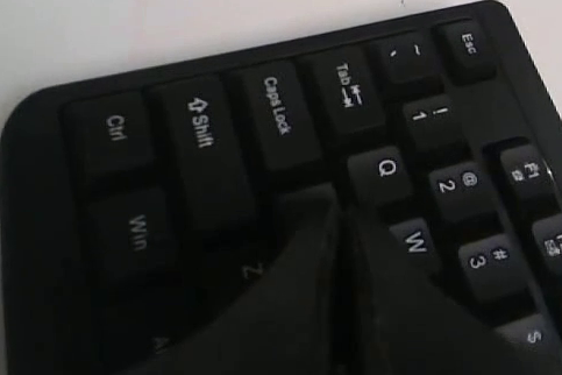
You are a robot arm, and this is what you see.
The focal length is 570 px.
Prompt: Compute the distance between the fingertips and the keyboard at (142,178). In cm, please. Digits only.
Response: 4.9

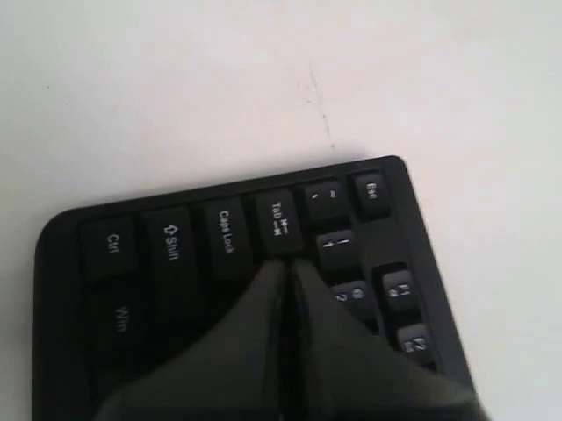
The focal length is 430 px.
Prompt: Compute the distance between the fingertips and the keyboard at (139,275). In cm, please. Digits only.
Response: 5.5

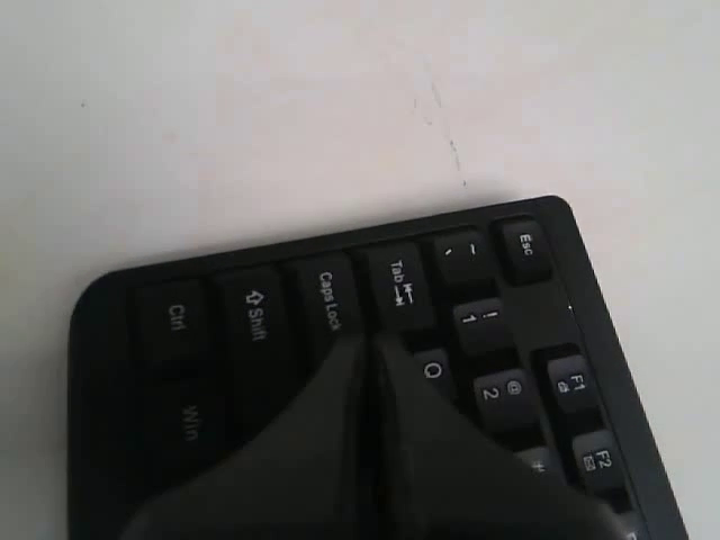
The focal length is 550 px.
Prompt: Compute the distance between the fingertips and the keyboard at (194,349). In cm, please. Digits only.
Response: 4.5

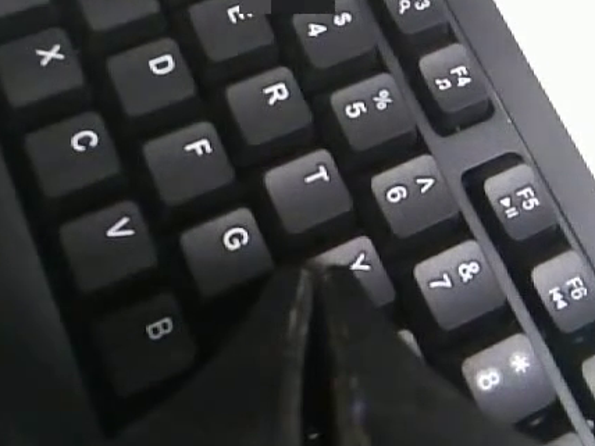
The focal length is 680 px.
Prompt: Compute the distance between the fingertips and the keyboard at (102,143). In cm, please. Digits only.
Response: 5.5

